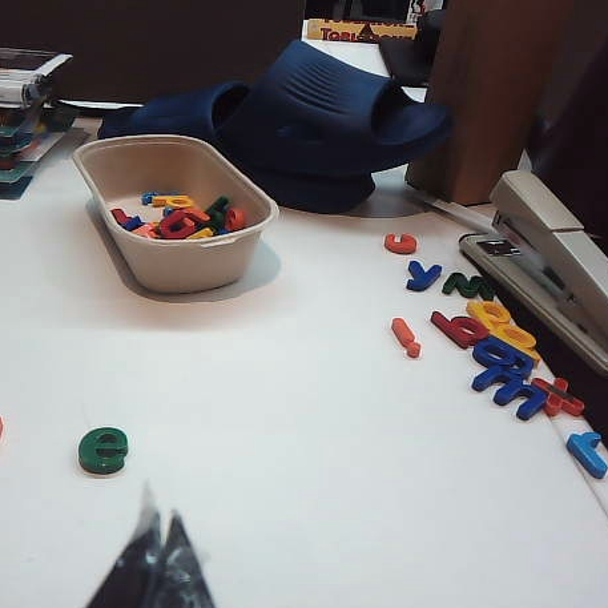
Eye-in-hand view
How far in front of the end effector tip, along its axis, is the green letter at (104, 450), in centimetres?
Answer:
Only counting the approach direction, the green letter at (104, 450) is forward of the fingertip plane by 13.7 centimetres.
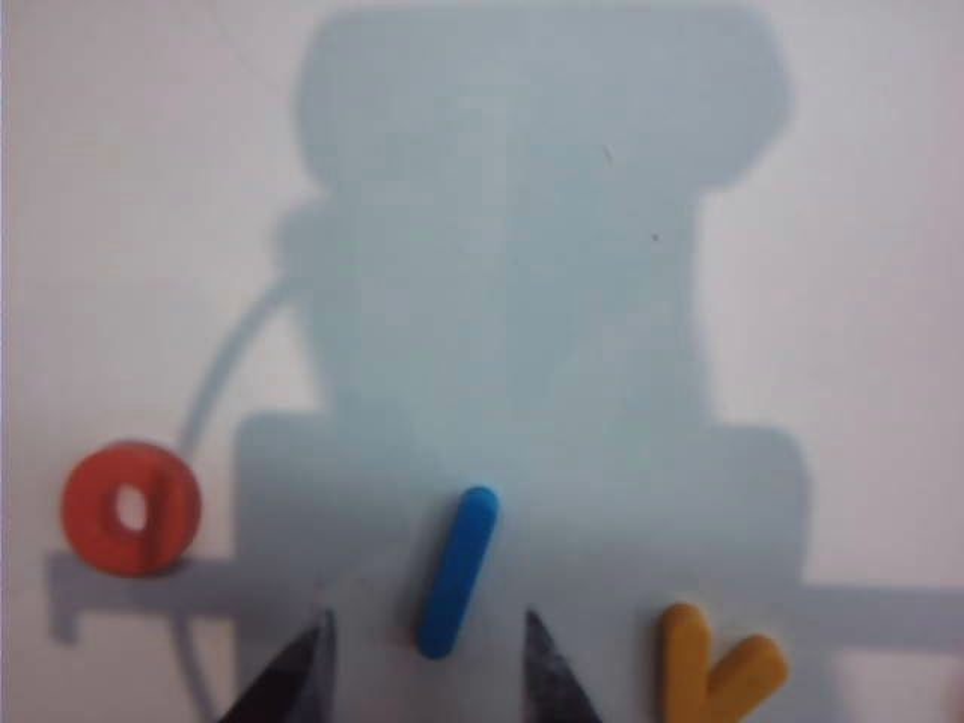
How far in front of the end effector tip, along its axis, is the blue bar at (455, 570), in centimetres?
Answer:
Only counting the approach direction, the blue bar at (455, 570) is forward of the fingertip plane by 2.1 centimetres.
